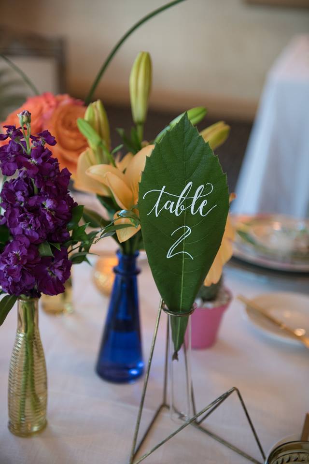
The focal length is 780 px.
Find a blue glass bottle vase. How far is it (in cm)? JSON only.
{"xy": [122, 326], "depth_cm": 96.6}
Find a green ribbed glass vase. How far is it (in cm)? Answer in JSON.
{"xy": [27, 374], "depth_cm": 84.0}
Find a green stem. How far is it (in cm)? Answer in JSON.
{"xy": [28, 360], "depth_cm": 83.9}
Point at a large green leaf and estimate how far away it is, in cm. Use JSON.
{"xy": [183, 222], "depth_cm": 77.3}
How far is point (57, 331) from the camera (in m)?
1.083
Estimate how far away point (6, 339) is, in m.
1.048
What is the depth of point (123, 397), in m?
0.952
